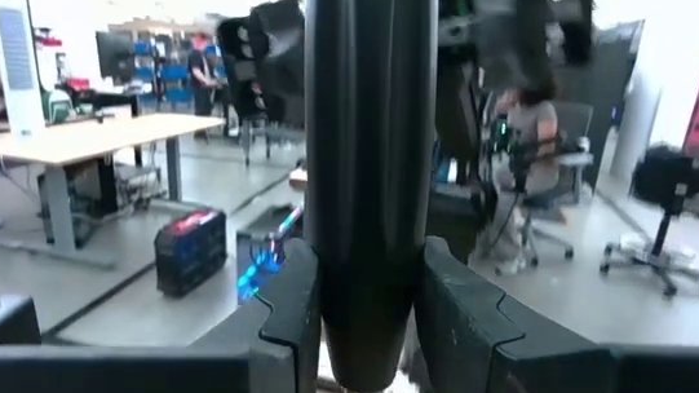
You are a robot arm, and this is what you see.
The distance between the camera and the spot at [199, 232] comes out to 2.46m.
The vector from the spot at [662, 343] to the spot at [358, 0] has a length of 2.96m.
The estimated distance from the spot at [110, 220] to the black-handled screwdriver seen at [368, 148] is 3.80m.
distance from the spot at [376, 159] to the spot at [318, 22] is roughly 0.03m
A string stretched from the spot at [543, 232] to the spot at [199, 232] would measure 2.85m.
Of the black-handled screwdriver seen at [368, 148] and the spot at [543, 232], the one with the larger depth is the spot at [543, 232].
The depth of the spot at [110, 220] is 3.33m.
Relative to the camera, the spot at [662, 343] sits at a depth of 2.35m.
